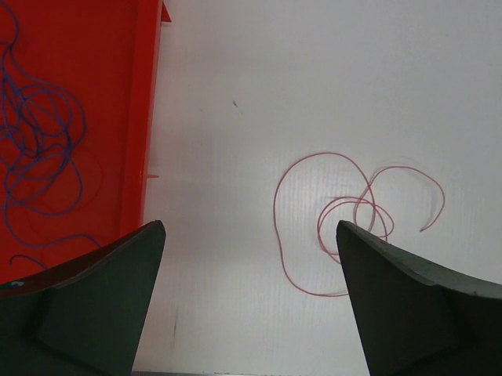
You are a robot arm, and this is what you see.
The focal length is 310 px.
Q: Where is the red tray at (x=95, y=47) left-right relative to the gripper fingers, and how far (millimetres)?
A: Left by 148 millimetres
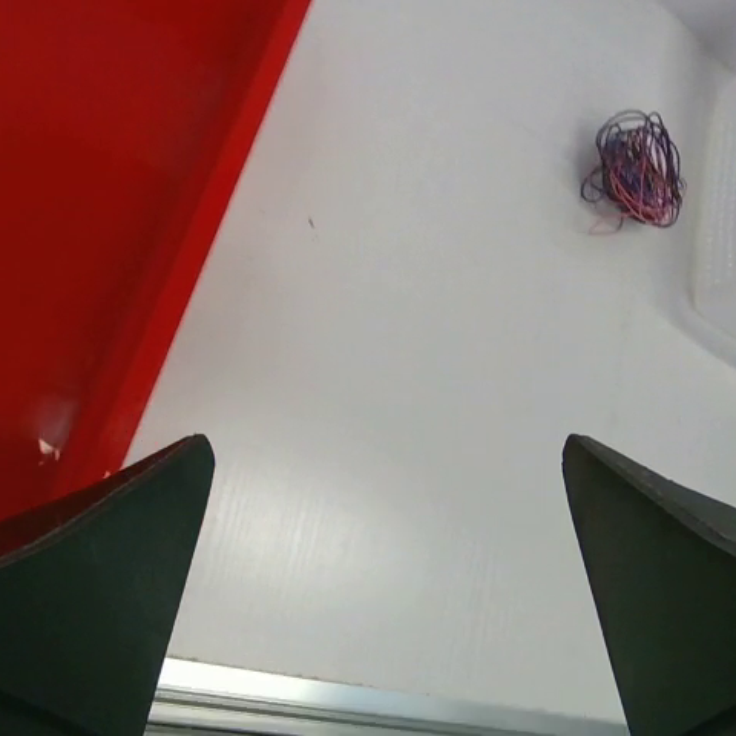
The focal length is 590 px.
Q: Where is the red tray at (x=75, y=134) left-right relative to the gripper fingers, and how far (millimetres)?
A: Left by 166 millimetres
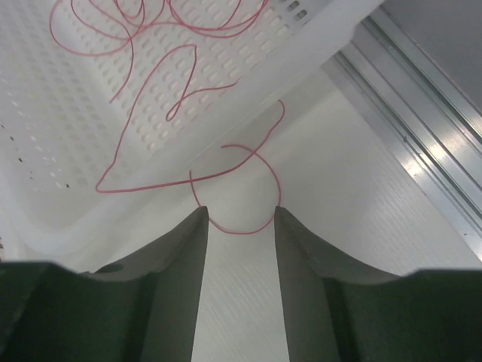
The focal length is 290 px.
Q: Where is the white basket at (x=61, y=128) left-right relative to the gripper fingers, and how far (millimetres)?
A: Left by 135 millimetres
